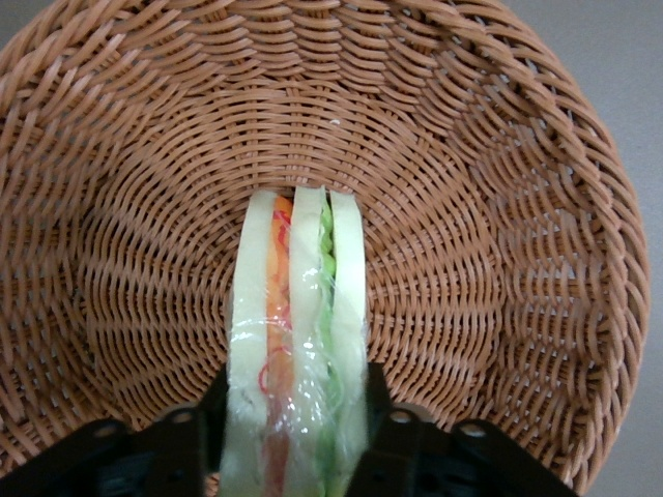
Q: How far does the spot at pixel 449,97 lie from the point of view of this shot?
(A) 0.163 m
(B) 0.305 m
A: (A) 0.163 m
Q: Give the depth of the spot at pixel 551,215 relative to the camera.
(A) 0.353 m
(B) 0.165 m
(C) 0.755 m
(D) 0.077 m
A: (B) 0.165 m
Q: What depth would a depth sensor at the camera report for the spot at pixel 576,346?
(A) 0.326 m
(B) 0.168 m
A: (B) 0.168 m
Q: Where along the depth axis is the spot at pixel 272,197, counting from the camera?
(A) 0.175 m
(B) 0.333 m
(C) 0.634 m
(D) 0.092 m
A: (A) 0.175 m
Q: Find the distance between the spot at pixel 576,346 and the spot at pixel 449,97.
(A) 0.076 m
(B) 0.117 m
A: (B) 0.117 m
Q: need distance the spot at pixel 127,111 to the spot at pixel 250,27
(A) 0.066 m
(B) 0.117 m
A: (A) 0.066 m
Q: From where the camera sits, does the spot at pixel 250,27 lie nearer than the spot at pixel 386,415?
(A) No
(B) Yes
A: (A) No
Q: Distance of the spot at pixel 127,111 from the lens?
(A) 0.087 m
(B) 0.176 m
A: (B) 0.176 m
